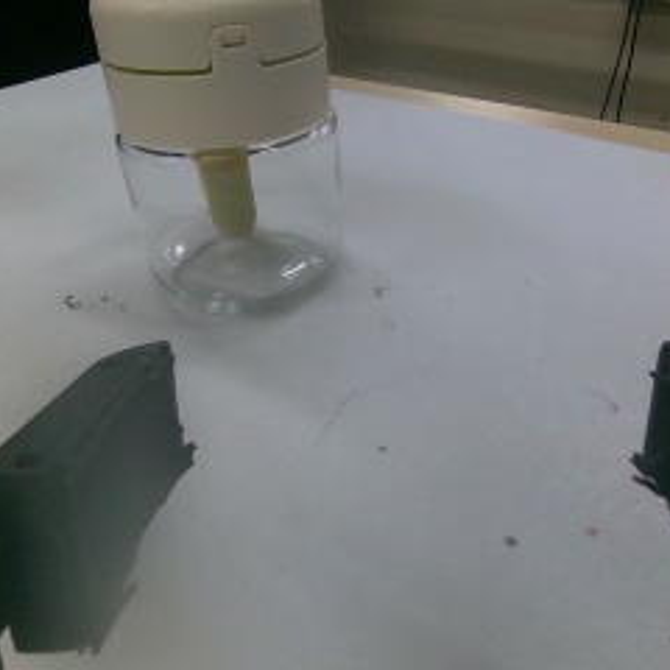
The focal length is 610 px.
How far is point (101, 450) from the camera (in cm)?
7.1
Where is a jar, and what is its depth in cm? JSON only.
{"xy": [216, 62], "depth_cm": 18.8}
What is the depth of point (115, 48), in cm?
19.1
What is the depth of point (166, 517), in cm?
17.0
